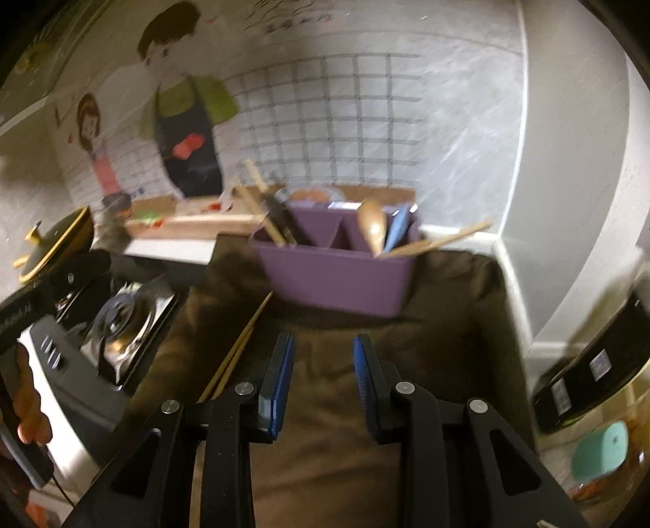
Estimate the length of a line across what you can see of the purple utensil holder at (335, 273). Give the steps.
Real size ≈ 18.2 cm
Opposite edges: (252, 245), (412, 270)
Size in the image = √((412 − 252)² + (270 − 245)²) = 162 px
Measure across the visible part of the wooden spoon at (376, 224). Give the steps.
Real size ≈ 3.3 cm
Opposite edges: (361, 231), (386, 220)
Size in the image = √((386 − 361)² + (231 − 220)²) = 27 px
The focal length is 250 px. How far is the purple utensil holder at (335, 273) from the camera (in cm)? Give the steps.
Distance = focal length × real size ÷ size in the image = 250 × 18.2 ÷ 162 = 28.1 cm
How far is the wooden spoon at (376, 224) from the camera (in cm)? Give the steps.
Distance = focal length × real size ÷ size in the image = 250 × 3.3 ÷ 27 = 30.6 cm
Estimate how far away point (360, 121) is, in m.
0.282
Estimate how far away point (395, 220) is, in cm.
27.6
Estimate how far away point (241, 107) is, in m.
0.299
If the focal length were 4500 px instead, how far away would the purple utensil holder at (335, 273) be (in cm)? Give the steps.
Distance = focal length × real size ÷ size in the image = 4500 × 18.2 ÷ 162 = 505.6 cm
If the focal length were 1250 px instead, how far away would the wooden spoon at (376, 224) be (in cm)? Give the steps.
Distance = focal length × real size ÷ size in the image = 1250 × 3.3 ÷ 27 = 152.8 cm
